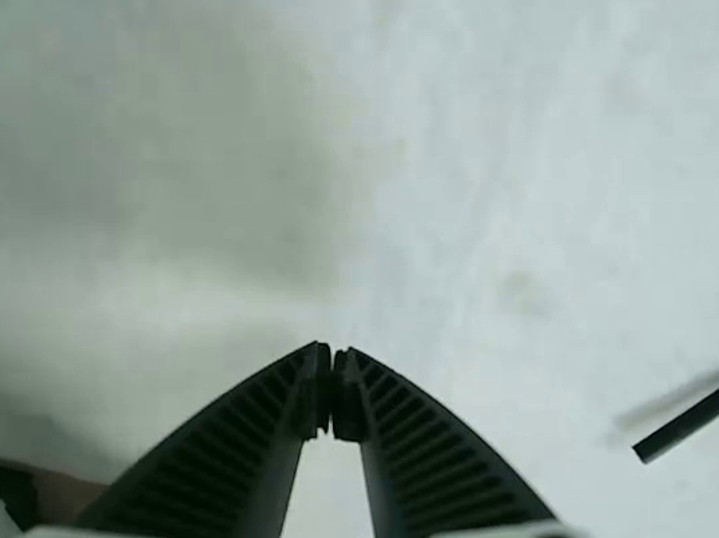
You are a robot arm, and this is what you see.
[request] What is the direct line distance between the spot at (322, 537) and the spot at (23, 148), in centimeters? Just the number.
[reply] 12.7
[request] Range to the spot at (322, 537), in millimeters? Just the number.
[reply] 173
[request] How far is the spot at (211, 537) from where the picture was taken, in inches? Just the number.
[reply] 3.1
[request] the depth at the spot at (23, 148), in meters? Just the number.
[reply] 0.126
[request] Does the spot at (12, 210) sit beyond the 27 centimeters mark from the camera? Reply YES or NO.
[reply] NO
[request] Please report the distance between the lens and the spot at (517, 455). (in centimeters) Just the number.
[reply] 15.9
